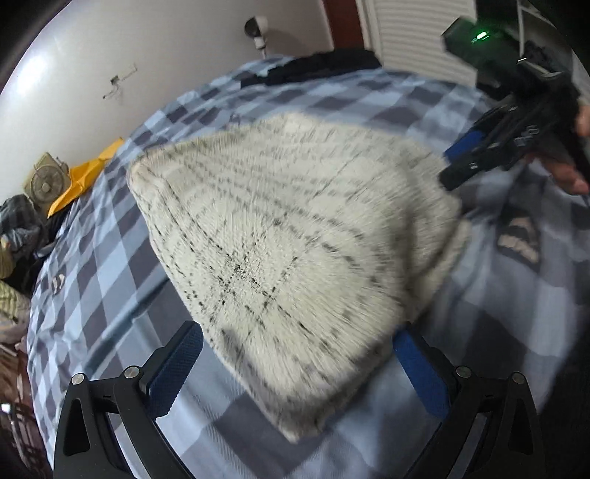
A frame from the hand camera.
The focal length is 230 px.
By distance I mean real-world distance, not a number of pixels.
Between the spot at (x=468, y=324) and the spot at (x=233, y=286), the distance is 16 centimeters.
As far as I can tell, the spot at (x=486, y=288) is 14 centimeters from the camera.
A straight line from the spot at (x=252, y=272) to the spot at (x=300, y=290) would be 3 centimeters long.
